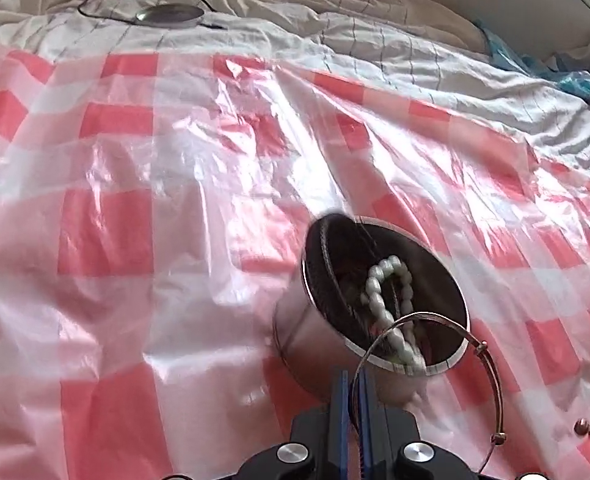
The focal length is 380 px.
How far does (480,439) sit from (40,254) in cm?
26.9

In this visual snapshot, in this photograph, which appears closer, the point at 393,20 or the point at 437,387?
the point at 437,387

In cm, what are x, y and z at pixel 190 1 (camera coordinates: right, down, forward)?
(-17.4, -37.3, 48.8)

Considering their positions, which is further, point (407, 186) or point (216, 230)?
point (407, 186)

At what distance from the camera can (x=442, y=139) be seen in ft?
1.35

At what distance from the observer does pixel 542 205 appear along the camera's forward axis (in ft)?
1.35

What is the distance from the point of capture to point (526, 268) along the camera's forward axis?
0.29 meters

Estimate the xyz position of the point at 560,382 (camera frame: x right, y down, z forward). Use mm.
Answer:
(204, 106, 222)

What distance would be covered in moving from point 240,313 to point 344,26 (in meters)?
0.59

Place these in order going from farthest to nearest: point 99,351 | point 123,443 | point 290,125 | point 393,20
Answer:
point 393,20, point 290,125, point 99,351, point 123,443

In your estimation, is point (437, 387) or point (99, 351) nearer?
point (99, 351)

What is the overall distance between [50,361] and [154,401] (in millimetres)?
57

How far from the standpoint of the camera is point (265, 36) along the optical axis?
472 mm

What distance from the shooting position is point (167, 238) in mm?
205

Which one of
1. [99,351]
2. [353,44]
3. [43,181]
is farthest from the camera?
[353,44]

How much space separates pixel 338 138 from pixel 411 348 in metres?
0.22

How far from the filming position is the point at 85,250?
0.18m

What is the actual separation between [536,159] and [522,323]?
1.264ft

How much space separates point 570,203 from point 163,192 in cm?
51.8

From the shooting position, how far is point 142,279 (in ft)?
0.61

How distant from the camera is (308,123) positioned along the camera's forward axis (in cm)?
33.5

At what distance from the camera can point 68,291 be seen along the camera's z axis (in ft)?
0.55

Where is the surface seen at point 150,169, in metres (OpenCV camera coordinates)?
(-0.093, -0.047, 0.228)
